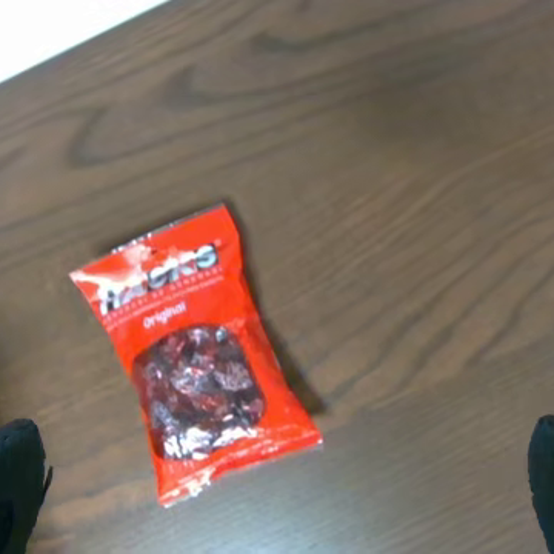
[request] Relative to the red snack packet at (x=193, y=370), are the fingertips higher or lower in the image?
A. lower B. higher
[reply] A
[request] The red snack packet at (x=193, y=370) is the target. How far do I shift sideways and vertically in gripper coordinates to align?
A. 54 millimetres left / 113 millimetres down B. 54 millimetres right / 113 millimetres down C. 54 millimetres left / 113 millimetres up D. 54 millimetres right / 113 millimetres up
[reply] A
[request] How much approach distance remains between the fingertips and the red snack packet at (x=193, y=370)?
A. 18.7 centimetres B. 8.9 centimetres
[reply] A
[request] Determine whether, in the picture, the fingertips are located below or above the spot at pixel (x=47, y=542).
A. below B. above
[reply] B
